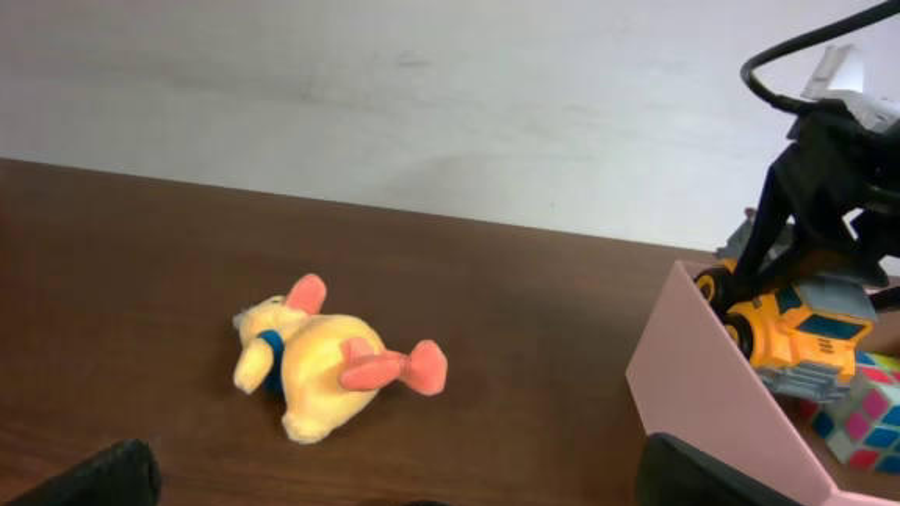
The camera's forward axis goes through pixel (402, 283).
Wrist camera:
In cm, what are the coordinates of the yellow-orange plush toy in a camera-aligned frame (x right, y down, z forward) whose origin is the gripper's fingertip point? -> (-4.3, 1.1, 20.3)
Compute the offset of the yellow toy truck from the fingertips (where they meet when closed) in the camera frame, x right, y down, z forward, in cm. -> (21.8, -0.8, 17.7)
